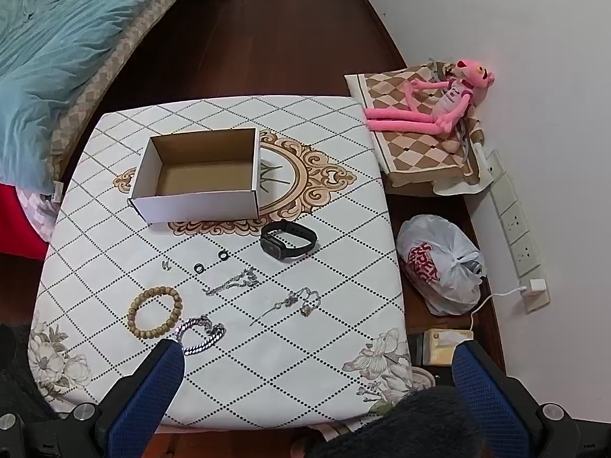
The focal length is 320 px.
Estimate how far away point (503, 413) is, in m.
0.069
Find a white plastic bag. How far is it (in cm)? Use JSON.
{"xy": [443, 264], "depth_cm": 74.9}
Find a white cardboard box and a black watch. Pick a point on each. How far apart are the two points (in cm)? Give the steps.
White cardboard box: pixel (196, 174), depth ≈ 48.6 cm
Black watch: pixel (274, 247), depth ≈ 41.7 cm
Gap across the image ≈ 18.4 cm
Depth gap = 48.6 − 41.7 = 6.9 cm
Total distance = √(gap across the image² + depth gap²) = √(18.4² + 6.9²) = 19.7 cm
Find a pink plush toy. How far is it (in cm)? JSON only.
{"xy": [469, 77], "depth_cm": 72.9}
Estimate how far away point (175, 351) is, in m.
0.101
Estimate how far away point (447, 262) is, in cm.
75.3
